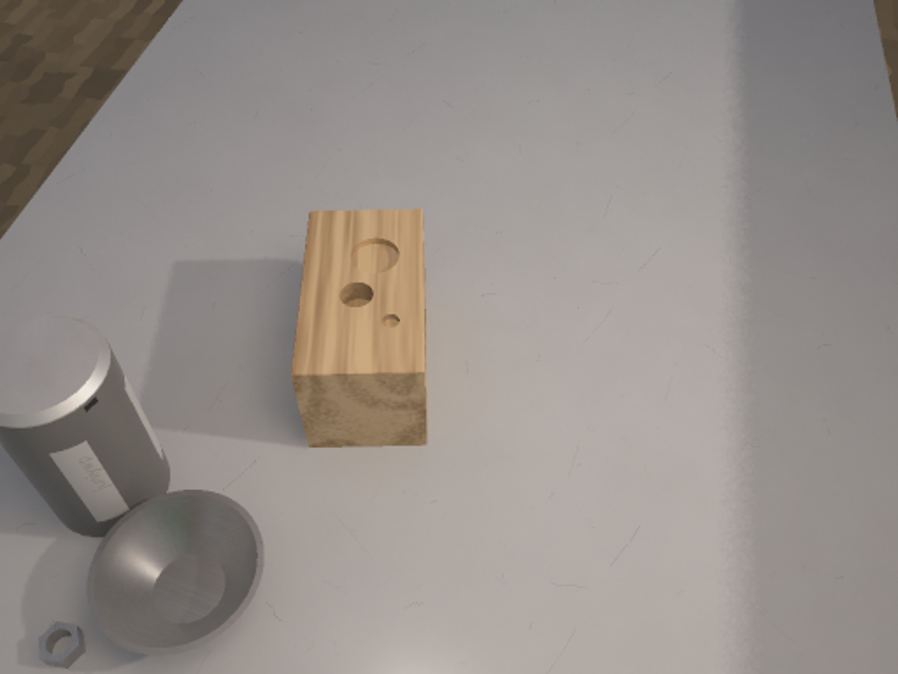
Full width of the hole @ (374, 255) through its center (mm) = 30
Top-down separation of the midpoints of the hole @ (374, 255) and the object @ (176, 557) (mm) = 202
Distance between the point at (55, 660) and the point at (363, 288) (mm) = 253
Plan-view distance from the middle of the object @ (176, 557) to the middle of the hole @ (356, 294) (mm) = 170
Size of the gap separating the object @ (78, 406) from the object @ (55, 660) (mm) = 50
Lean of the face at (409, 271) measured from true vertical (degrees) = 90
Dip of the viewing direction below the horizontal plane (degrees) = 51
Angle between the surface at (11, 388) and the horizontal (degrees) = 0
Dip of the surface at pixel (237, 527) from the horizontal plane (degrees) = 53
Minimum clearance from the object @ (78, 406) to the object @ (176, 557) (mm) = 6
